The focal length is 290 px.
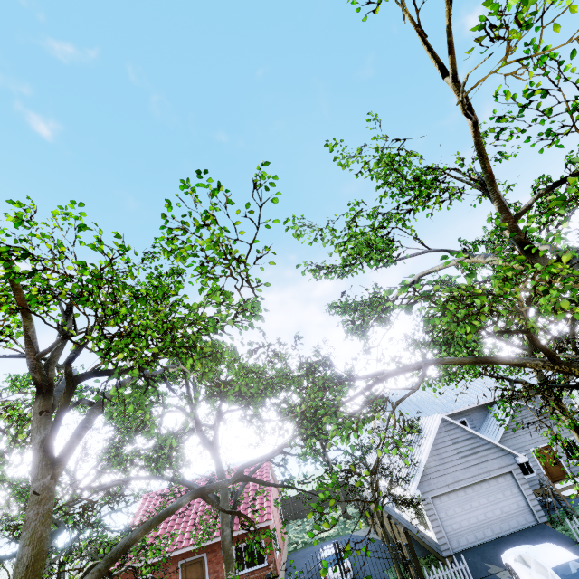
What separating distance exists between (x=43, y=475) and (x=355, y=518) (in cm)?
2920

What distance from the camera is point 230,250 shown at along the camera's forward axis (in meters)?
5.69

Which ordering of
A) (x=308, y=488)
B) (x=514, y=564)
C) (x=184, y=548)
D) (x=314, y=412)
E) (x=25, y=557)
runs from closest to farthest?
(x=25, y=557), (x=314, y=412), (x=514, y=564), (x=184, y=548), (x=308, y=488)

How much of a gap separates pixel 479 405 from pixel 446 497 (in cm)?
1233

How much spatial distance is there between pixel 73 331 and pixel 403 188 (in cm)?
897

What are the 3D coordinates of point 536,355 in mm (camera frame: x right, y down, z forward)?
(6367, 1688, 7449)

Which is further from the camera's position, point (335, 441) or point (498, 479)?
point (498, 479)

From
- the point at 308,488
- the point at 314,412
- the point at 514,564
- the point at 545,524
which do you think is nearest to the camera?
the point at 314,412

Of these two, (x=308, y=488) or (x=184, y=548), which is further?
(x=308, y=488)

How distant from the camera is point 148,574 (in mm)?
17750

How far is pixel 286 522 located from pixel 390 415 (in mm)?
35316

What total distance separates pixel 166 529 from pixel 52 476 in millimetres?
19243

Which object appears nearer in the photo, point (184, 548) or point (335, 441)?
point (335, 441)

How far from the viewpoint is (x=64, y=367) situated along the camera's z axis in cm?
582

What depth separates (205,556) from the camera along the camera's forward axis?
1803 centimetres

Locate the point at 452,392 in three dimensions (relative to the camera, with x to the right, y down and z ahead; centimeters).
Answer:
(1560, 981, 2766)

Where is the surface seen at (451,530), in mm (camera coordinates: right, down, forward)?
(8659, 12857, 15438)

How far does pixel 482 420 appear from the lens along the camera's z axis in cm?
2488

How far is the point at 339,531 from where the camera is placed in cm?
2445

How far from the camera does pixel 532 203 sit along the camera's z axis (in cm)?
661

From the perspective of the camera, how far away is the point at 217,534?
59.3ft

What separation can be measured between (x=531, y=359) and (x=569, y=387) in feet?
3.75

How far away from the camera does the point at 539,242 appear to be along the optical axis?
4.51 meters
